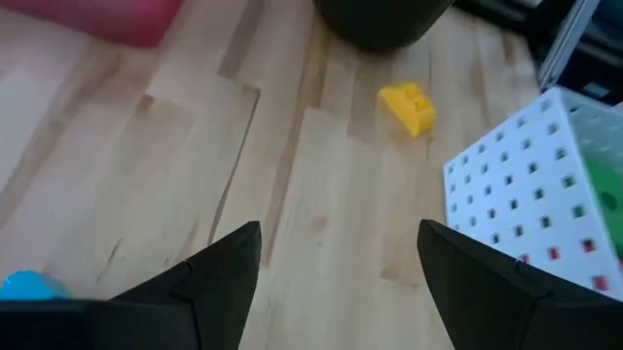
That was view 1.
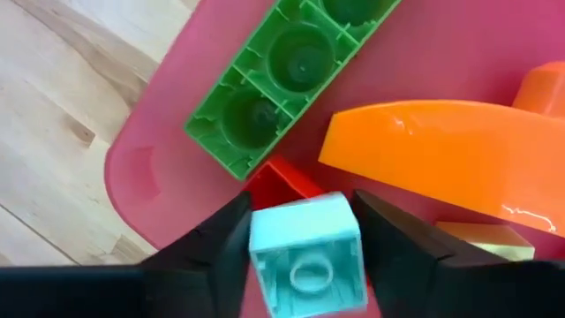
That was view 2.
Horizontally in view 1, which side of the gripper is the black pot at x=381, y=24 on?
Right
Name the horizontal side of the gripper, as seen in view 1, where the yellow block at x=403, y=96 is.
Right
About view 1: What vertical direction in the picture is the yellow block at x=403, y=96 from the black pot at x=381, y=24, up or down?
Down
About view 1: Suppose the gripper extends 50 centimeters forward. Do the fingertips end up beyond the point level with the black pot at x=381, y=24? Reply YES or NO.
YES
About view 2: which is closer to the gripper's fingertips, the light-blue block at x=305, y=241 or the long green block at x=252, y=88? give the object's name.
The light-blue block
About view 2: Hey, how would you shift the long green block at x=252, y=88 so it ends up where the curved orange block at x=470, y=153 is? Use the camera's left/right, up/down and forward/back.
Right 8 centimeters; down 3 centimeters; back 2 centimeters
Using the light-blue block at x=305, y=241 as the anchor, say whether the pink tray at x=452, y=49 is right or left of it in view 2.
Right
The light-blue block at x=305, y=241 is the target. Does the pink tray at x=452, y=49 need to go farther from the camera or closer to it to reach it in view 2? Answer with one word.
Closer
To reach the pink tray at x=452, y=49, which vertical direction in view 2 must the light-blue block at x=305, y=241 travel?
Up
